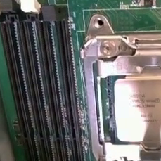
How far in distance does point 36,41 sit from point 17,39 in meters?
0.010

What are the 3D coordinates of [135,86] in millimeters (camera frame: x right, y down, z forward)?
(29, 3, 146)

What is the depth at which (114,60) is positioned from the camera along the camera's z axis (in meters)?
0.145

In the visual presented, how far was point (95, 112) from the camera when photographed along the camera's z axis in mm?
164

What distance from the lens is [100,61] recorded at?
0.483ft

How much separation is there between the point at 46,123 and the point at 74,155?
0.027 meters

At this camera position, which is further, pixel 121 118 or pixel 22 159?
pixel 22 159

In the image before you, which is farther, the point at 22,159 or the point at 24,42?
the point at 22,159

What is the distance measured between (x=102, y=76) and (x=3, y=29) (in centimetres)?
5.8

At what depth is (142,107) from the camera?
0.149 metres

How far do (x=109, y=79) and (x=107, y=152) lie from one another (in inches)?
1.80

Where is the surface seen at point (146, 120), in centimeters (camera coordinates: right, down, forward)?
(3.7, 2.2, 15.1)

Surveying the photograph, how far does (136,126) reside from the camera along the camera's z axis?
15.4cm

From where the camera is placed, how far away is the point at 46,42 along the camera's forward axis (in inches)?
6.14

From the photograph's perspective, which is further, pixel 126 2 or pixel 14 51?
pixel 14 51

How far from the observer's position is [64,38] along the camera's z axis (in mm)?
152

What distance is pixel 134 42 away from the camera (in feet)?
0.462
